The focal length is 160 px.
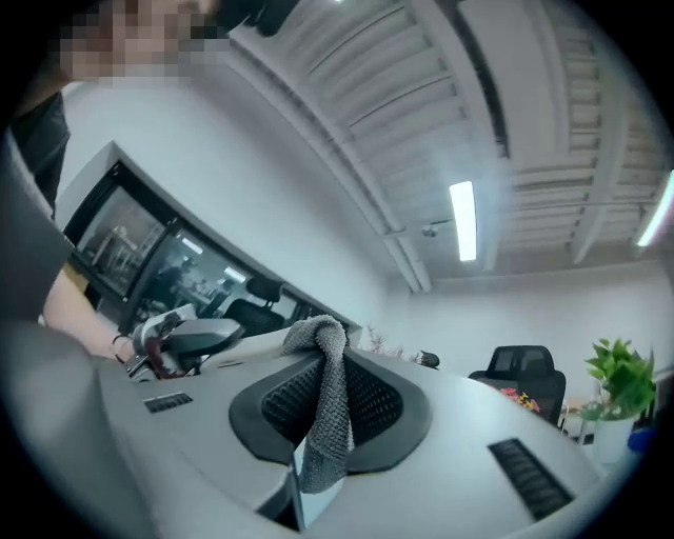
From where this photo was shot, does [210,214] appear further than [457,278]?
No

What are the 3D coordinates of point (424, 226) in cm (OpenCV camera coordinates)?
(124.0, -59.3, 196.5)

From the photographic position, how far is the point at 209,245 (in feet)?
4.725

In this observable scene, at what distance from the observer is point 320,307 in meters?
2.373

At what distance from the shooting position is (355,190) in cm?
180.1

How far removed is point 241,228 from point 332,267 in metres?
1.322

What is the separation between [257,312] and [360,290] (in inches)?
79.98

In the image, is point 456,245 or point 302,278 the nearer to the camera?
point 302,278

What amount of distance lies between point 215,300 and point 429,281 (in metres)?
3.467

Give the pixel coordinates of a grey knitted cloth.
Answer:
[335,368]

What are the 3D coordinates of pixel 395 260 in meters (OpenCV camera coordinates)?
(1.079, -0.170, 2.693)

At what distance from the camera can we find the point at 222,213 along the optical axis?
4.425ft

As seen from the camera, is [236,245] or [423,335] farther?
[423,335]

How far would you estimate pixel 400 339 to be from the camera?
2.894m

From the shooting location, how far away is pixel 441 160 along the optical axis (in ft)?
5.078

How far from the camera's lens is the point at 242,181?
147.6 cm

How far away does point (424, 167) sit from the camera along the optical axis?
1.729 meters

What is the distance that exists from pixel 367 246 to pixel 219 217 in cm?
241.1
